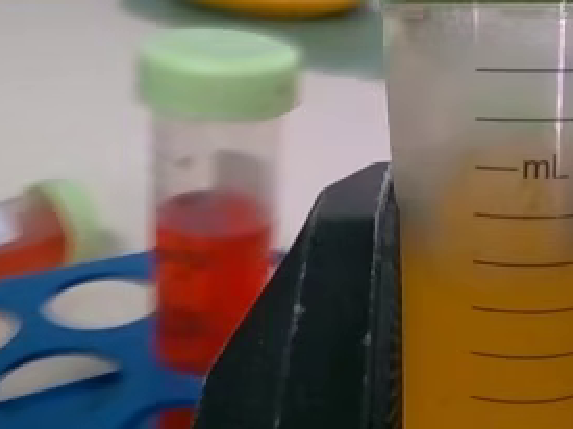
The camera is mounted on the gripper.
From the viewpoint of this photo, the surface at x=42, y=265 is 0.309m away.
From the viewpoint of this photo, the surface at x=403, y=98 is 0.083m away.
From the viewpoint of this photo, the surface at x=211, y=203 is 0.182m away.
